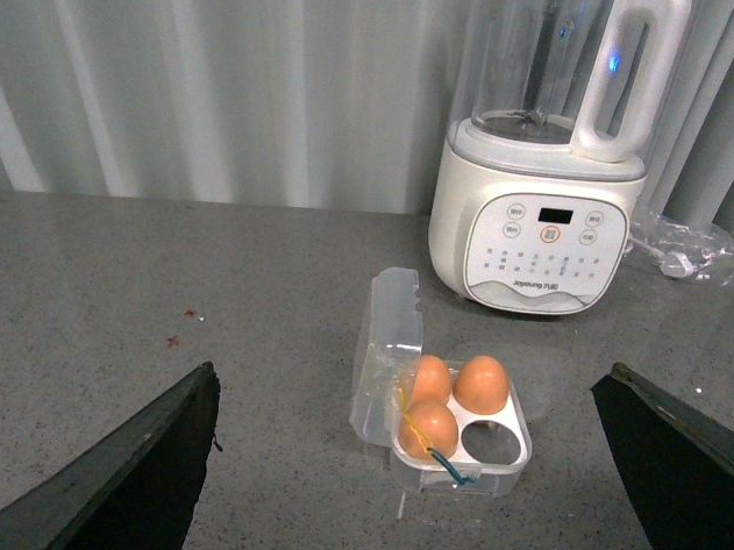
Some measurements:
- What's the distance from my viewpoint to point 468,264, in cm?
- Around 47.1 cm.
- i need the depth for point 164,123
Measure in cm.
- Around 67.3 cm.
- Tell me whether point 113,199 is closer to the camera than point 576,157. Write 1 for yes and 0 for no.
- 0
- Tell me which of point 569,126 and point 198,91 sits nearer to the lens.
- Point 569,126.
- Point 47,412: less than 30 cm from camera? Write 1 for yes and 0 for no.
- 0
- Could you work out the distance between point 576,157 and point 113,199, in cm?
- Around 69.7 cm.
